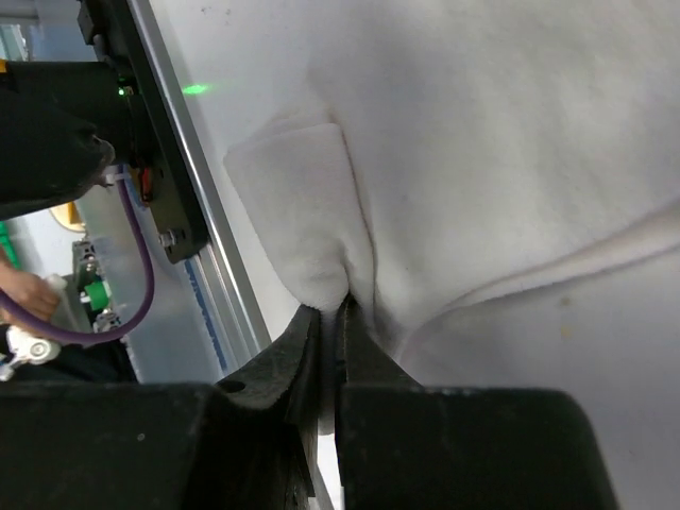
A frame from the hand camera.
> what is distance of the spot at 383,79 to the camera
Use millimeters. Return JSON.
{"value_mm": 113}
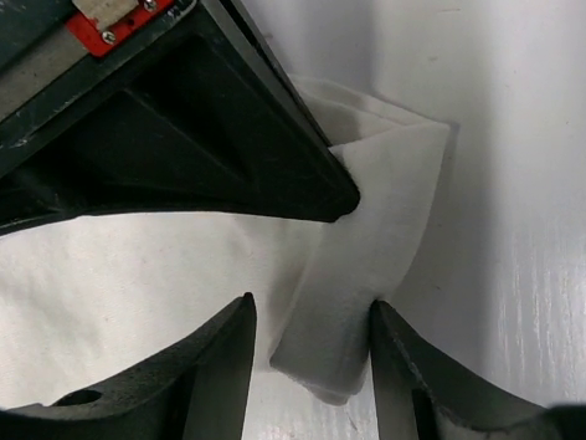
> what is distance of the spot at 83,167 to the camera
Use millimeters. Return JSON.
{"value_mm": 128}
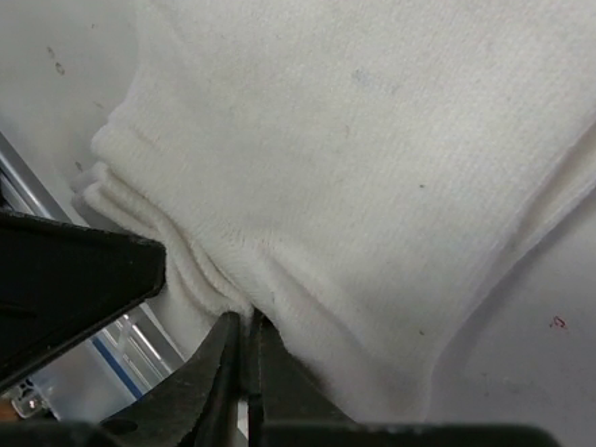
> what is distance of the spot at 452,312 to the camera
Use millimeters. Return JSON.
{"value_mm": 97}
